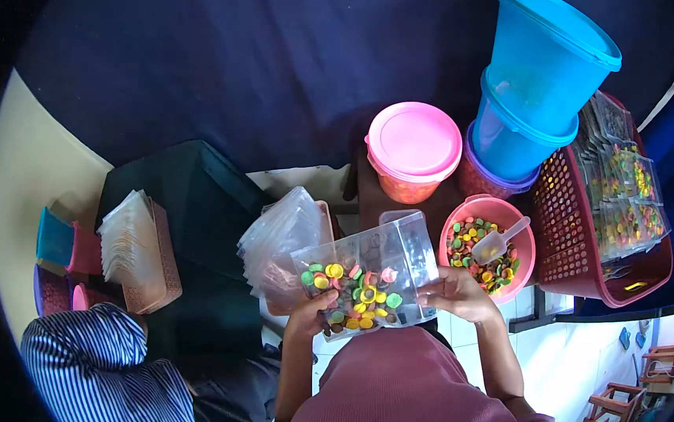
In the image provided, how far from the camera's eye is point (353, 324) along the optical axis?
1.081ft

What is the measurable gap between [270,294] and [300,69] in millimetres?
614

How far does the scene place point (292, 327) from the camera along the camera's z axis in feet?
1.079

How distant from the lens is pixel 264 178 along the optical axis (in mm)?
993

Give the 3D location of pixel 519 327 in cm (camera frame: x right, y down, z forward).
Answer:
(95.7, 64.1, 91.1)

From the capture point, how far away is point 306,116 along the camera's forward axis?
64.2cm

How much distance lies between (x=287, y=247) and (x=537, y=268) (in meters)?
0.721

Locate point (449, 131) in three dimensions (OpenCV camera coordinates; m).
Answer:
(0.242, -0.172, 0.464)

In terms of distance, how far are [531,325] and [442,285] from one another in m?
1.164

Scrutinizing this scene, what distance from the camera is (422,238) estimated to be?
11.72 inches

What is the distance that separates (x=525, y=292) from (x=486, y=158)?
3.486 ft

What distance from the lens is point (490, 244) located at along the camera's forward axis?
0.454 metres

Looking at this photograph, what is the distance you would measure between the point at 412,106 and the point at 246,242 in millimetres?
555

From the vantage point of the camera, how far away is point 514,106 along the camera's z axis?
283 mm

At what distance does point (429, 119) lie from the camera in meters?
0.479

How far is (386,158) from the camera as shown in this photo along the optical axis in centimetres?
47.8

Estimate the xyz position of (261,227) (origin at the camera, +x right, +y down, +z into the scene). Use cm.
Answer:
(-21.6, 4.8, 66.7)
